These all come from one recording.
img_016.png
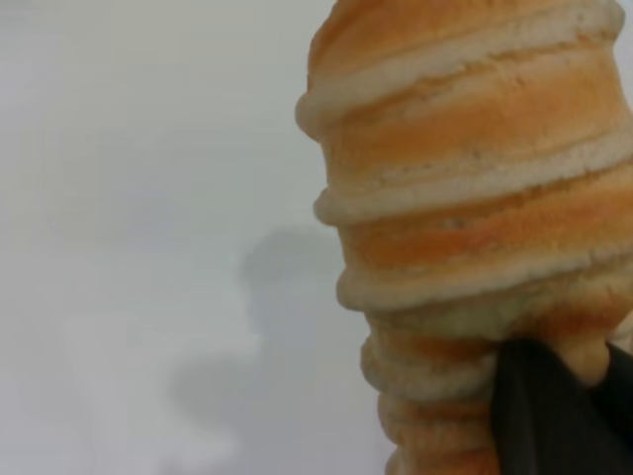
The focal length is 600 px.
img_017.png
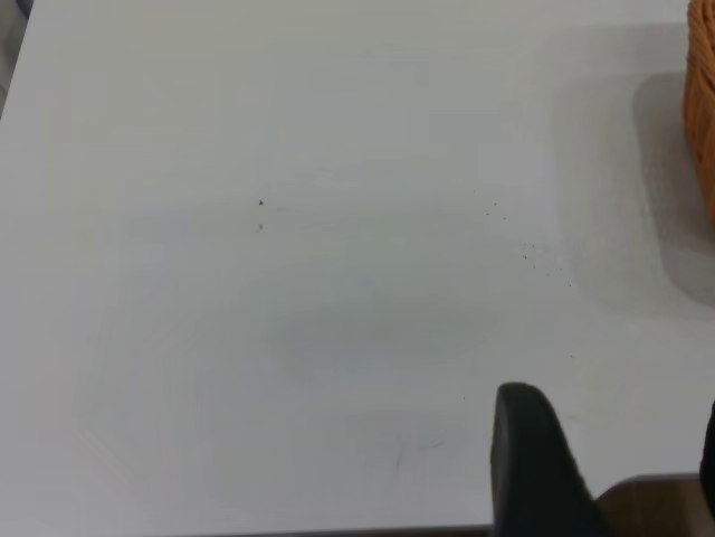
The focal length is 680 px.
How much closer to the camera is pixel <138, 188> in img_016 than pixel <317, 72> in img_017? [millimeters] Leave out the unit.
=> 196
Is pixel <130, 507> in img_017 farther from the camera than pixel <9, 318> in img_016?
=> Yes
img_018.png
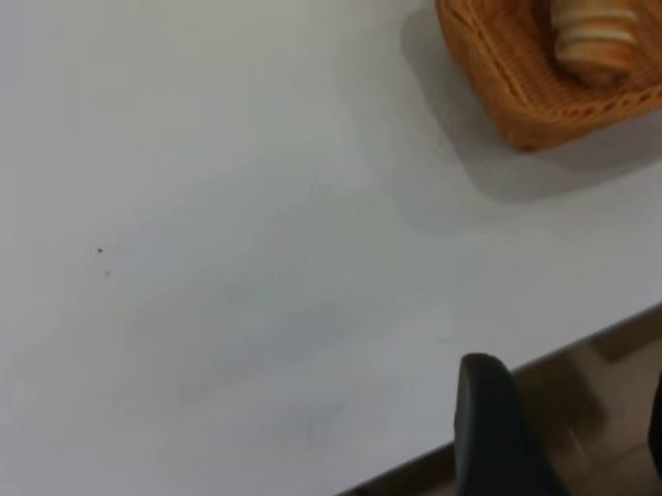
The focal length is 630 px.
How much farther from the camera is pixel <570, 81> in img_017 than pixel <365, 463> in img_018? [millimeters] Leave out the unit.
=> 146
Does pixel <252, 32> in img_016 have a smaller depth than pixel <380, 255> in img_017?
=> Yes
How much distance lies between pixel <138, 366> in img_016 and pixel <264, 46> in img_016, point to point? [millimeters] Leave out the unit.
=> 214
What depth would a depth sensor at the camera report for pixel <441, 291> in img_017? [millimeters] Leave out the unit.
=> 463
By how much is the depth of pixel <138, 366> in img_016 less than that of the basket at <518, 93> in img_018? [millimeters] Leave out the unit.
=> 67
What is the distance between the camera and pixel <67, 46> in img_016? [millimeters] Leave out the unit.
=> 380
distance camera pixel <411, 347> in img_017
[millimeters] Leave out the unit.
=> 445
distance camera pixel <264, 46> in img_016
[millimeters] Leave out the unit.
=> 393
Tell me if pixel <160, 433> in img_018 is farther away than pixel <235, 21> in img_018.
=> No
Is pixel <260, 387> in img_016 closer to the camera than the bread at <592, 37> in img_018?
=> Yes
